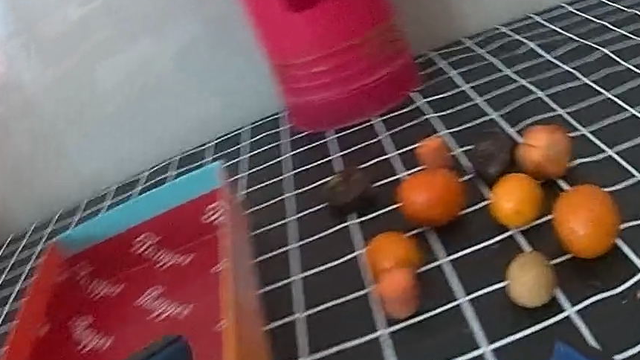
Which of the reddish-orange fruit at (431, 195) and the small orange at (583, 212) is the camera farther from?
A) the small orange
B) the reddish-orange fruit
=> B
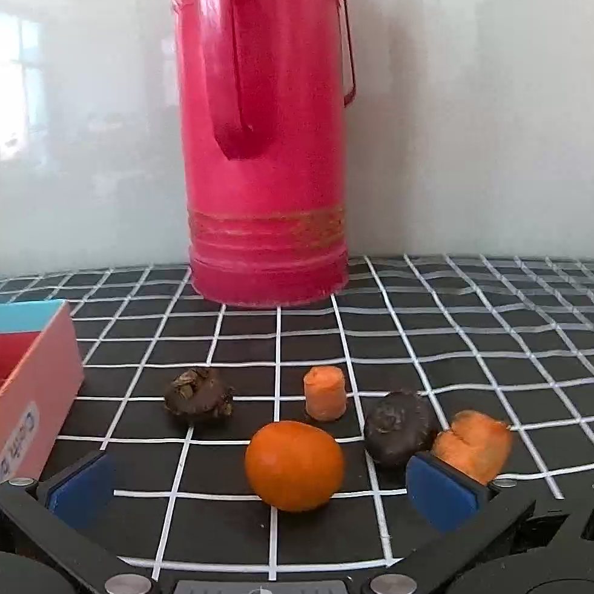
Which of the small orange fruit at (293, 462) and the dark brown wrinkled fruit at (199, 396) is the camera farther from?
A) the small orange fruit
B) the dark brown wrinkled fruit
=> B
